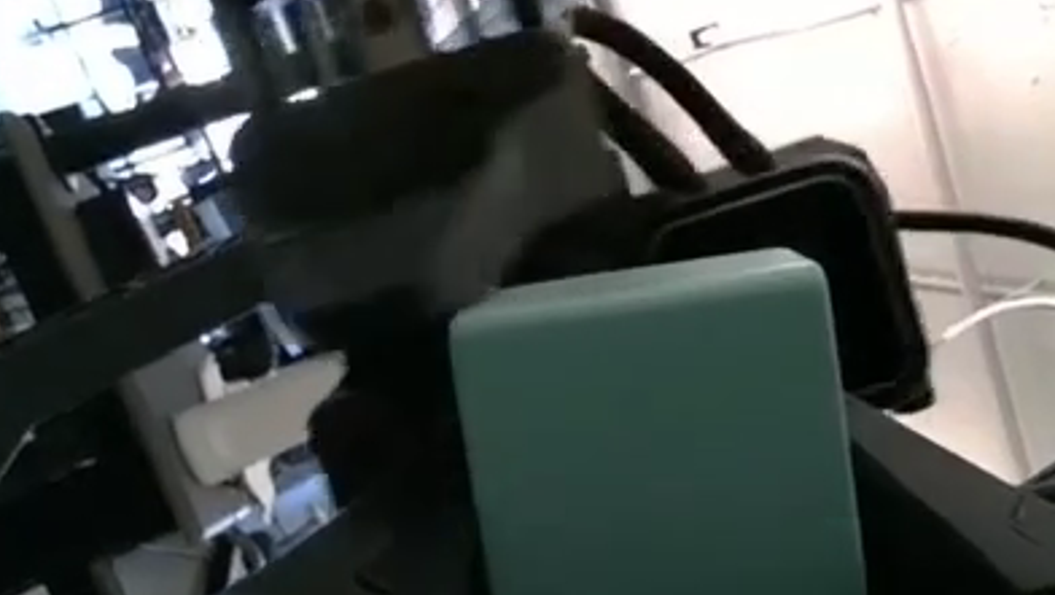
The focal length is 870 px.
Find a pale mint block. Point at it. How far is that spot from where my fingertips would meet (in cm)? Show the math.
Where the fingertips would meet: at (653, 430), depth ≈ 11.0 cm
Pale mint block: at (649, 445), depth ≈ 7.5 cm
Forward = object depth − fingertip depth = 7.5 − 11.0 = -3.5 cm
Right of the fingertips ≈ -0.3 cm
Down from the fingertips ≈ -0.5 cm
Distance = √(forward² + right² + down²) = √((-3.5)² + (-0.3)² + (-0.5)²) = 3.5 cm
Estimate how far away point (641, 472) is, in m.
0.075
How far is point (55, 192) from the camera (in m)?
0.856
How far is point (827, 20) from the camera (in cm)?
272.5
